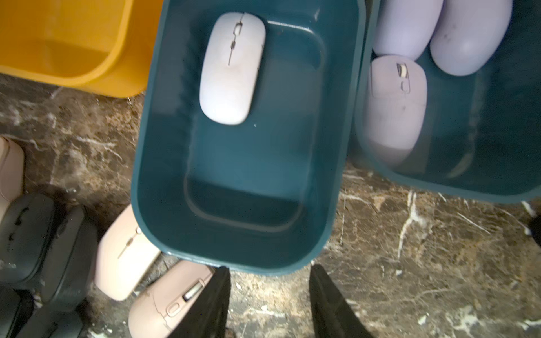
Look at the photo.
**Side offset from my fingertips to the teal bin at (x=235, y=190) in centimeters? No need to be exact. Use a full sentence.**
The lateral move that lines the hand up with the teal bin at (x=235, y=190) is 4 centimeters left.

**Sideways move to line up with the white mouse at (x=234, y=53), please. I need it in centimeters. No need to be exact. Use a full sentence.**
For the fingers to line up with the white mouse at (x=234, y=53), the hand should shift 4 centimeters left.

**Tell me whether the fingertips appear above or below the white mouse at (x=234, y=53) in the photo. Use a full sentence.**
In the photo, the fingertips are below the white mouse at (x=234, y=53).

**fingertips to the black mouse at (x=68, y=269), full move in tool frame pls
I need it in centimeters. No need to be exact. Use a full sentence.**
Using the gripper's own axes, the move from the fingertips to the black mouse at (x=68, y=269) is 19 centimeters left, 7 centimeters down and 6 centimeters forward.

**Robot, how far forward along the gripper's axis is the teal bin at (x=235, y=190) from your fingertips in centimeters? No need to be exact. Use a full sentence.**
The teal bin at (x=235, y=190) lies ahead of the gripper tips, along the gripper axis, by 12 centimeters.

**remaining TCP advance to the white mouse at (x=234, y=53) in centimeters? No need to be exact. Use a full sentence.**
Looking down the gripper's axis, the fingertips are behind the white mouse at (x=234, y=53) by 15 centimeters.

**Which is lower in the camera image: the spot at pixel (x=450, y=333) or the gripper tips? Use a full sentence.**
The spot at pixel (x=450, y=333) is lower in the camera image.

